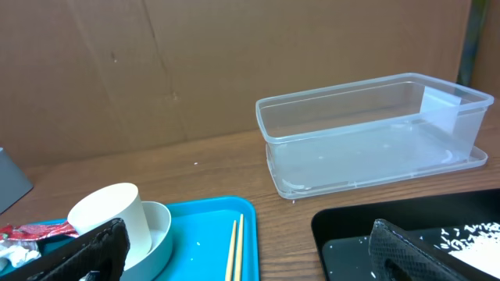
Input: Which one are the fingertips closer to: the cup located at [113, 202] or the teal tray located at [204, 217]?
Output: the cup
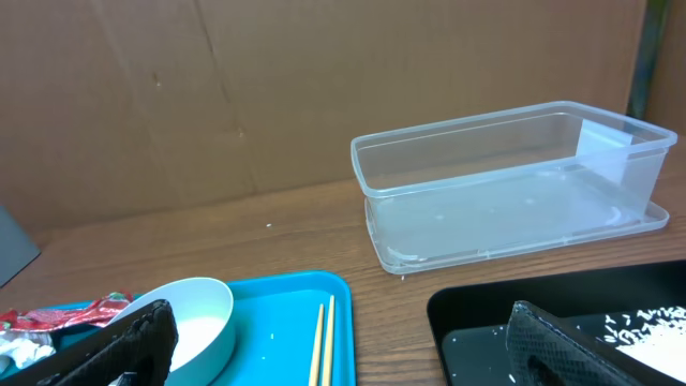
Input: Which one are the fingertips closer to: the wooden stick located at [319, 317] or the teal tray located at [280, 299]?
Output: the wooden stick
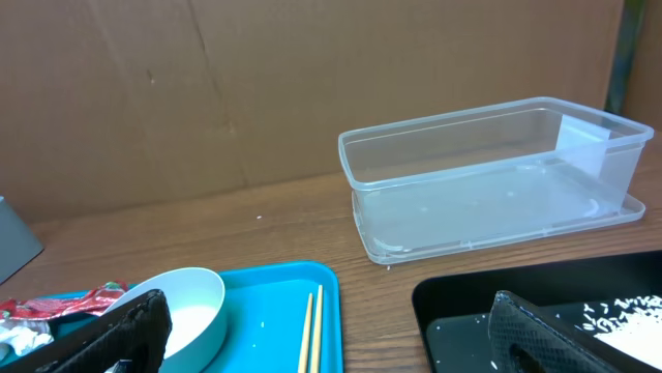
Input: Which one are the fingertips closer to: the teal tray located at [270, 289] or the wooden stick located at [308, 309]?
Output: the wooden stick
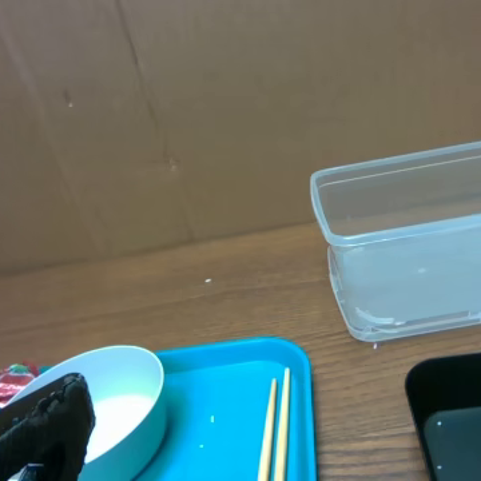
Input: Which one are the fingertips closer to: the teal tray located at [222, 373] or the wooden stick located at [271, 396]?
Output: the wooden stick
